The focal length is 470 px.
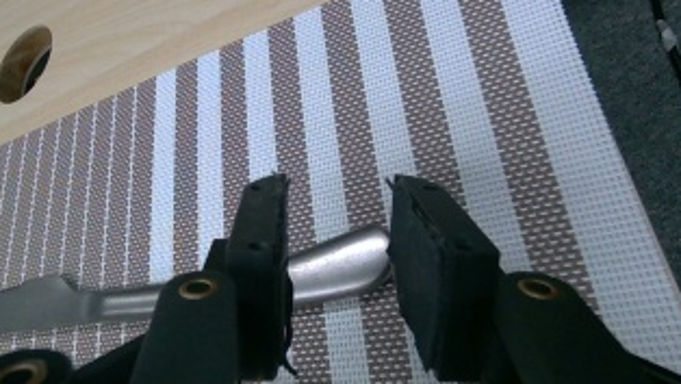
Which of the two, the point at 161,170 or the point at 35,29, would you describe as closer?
the point at 161,170

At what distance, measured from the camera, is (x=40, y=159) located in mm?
218

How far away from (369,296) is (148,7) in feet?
0.578

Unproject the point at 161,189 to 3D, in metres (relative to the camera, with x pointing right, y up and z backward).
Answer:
(-0.070, 0.001, -0.178)

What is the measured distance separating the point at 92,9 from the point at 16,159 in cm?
8.8

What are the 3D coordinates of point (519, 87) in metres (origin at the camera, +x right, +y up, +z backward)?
(0.049, 0.029, -0.135)

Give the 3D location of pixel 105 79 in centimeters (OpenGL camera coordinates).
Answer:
(-11.3, 5.4, -21.5)

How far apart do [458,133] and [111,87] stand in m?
0.162

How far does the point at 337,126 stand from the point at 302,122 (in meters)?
0.014

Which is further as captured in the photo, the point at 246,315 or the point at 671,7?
the point at 671,7

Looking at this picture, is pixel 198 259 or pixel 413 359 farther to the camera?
pixel 198 259

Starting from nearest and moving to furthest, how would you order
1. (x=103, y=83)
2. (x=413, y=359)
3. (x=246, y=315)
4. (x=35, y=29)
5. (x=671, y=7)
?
(x=246, y=315), (x=413, y=359), (x=103, y=83), (x=35, y=29), (x=671, y=7)

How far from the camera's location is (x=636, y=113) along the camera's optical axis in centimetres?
72.8

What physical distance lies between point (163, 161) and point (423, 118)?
10.4 cm

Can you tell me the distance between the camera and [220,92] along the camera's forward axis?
18.1cm

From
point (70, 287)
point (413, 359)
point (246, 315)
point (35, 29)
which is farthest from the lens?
point (35, 29)

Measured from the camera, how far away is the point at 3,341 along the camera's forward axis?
0.627 ft

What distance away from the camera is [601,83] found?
75.9 cm

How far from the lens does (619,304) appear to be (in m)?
0.112

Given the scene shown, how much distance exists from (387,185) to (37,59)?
0.241 m

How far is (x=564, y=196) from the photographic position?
4.83 inches

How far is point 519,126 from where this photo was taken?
0.433 ft

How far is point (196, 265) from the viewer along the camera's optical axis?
0.527ft
